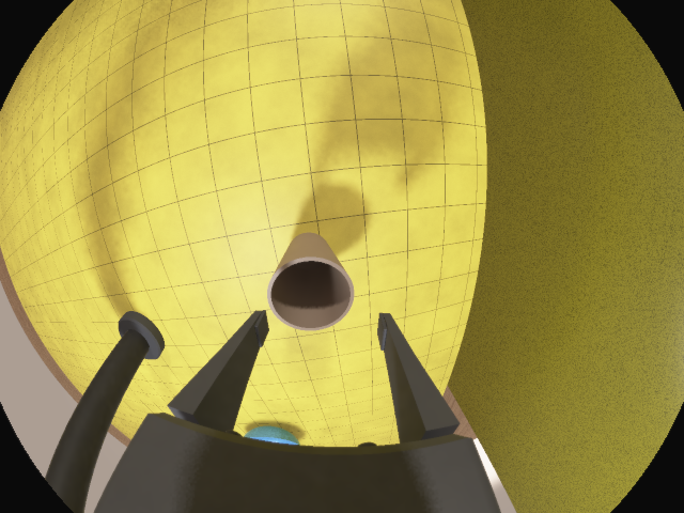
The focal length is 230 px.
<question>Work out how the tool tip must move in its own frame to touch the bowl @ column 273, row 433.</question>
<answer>0.126 m to the left, 0.373 m down and 0.113 m forward</answer>
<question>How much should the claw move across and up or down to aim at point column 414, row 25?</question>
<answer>0.097 m to the right and 0.282 m up</answer>
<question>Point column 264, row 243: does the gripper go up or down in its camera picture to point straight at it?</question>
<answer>Up</answer>
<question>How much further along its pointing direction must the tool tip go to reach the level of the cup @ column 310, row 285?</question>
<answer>0.103 m</answer>
